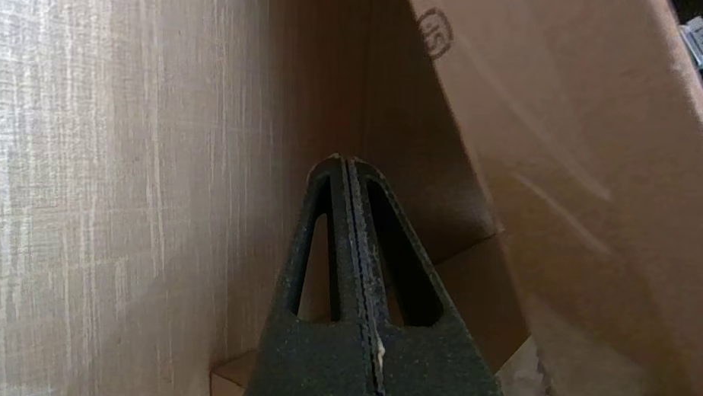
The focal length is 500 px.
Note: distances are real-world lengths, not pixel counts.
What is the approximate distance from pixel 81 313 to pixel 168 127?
0.221 ft

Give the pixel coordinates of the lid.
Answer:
(576, 143)

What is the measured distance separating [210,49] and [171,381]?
0.407ft

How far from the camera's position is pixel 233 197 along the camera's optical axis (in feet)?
0.646

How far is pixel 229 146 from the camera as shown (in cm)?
19.4

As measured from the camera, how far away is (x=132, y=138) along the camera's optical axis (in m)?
0.156

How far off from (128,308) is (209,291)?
36mm

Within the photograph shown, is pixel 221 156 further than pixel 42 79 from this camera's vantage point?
Yes

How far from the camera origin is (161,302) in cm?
16.7

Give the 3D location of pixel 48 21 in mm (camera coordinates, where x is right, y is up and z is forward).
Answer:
(-85, 50, 130)

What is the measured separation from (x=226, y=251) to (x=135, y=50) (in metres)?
0.083

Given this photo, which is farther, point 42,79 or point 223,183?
point 223,183

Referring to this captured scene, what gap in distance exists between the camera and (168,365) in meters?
0.170

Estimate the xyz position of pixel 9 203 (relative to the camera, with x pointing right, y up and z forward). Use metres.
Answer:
(-0.091, -0.002, 0.122)

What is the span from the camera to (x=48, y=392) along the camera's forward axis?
0.132 metres

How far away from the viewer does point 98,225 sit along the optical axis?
5.70 inches

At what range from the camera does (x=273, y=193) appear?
217mm
